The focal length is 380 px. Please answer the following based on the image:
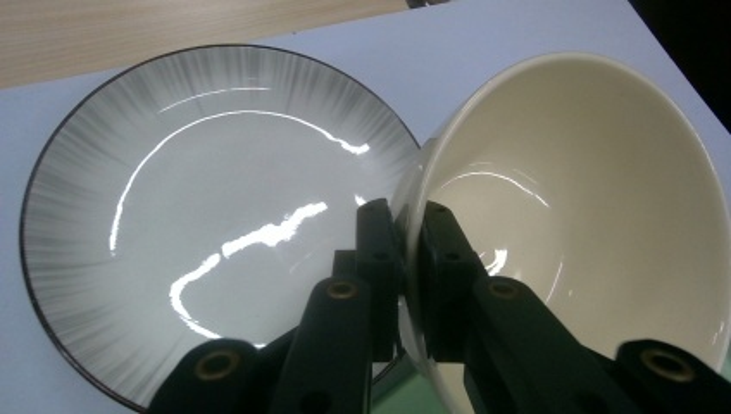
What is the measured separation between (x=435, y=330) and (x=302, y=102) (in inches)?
6.53

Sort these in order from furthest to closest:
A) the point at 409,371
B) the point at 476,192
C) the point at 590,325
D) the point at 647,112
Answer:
the point at 409,371 → the point at 476,192 → the point at 590,325 → the point at 647,112

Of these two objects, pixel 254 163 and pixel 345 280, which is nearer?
pixel 345 280

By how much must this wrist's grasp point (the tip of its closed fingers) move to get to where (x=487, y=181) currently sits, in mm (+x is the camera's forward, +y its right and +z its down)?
(54, 45, -19)

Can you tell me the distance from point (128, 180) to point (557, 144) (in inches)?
7.34

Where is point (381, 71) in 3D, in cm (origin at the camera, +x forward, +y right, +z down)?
(25.5, 1.1, -9.2)

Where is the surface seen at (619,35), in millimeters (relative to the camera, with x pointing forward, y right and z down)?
(371, 254, -172)

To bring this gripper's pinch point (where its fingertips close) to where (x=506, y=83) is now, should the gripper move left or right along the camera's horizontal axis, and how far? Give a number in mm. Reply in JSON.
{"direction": "right", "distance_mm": 28}

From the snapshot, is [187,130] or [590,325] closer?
[590,325]

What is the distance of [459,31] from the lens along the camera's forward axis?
0.293m

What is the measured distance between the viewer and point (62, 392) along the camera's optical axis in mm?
149

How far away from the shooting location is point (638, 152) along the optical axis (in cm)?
12.3

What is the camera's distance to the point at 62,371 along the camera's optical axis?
15.1 cm

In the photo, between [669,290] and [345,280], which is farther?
[669,290]

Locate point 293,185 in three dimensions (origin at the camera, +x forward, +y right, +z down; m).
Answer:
(0.204, -0.039, -0.012)

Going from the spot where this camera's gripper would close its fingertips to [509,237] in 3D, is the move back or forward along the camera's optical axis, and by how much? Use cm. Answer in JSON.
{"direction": "forward", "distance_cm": 5.5}

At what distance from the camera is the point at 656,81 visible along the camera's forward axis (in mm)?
365

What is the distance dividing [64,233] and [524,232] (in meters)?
0.193

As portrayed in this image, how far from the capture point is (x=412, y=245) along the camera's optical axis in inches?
3.52

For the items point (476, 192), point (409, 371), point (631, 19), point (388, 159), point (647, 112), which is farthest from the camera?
point (631, 19)

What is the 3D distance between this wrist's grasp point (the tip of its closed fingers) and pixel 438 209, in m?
0.018

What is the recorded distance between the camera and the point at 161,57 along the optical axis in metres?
0.175

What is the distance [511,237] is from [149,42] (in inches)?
9.52

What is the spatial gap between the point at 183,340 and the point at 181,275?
0.097ft

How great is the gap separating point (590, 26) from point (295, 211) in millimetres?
347

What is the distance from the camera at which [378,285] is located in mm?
77

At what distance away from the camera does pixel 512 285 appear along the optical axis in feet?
0.241
